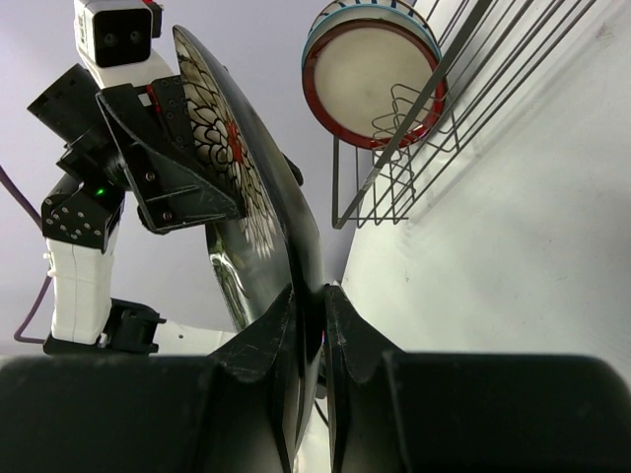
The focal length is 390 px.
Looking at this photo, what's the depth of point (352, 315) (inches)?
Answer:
Somewhere near 4.1 inches.
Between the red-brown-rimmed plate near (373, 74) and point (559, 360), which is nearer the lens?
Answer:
Point (559, 360) sits closer.
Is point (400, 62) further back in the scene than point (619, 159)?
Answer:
yes
